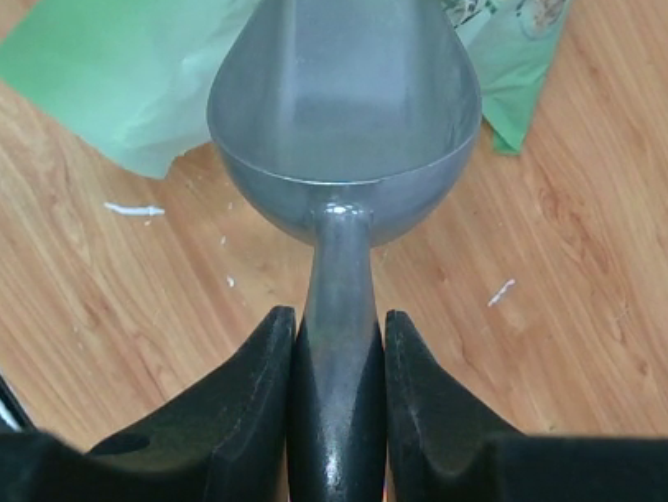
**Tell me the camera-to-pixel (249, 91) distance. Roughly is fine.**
About 19cm from the camera.

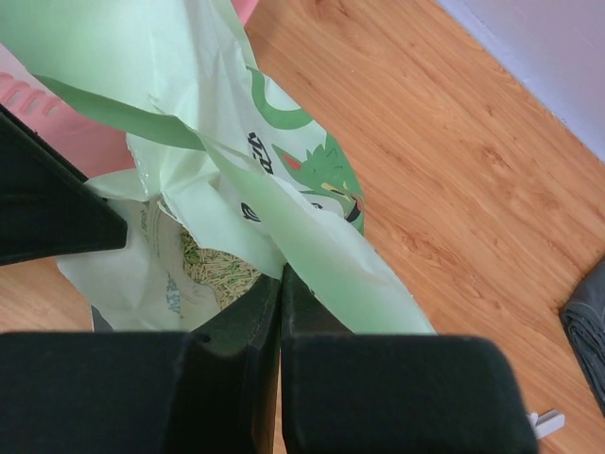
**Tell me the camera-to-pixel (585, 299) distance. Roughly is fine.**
About 50cm from the camera.

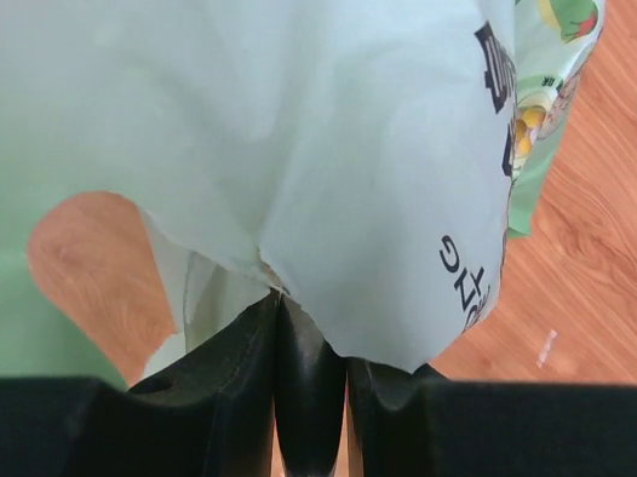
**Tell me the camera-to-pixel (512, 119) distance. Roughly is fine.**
About 12cm from the camera.

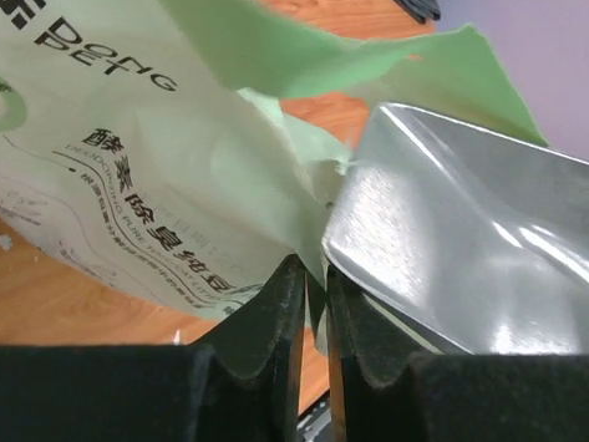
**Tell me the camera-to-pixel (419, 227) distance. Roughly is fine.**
About 14cm from the camera.

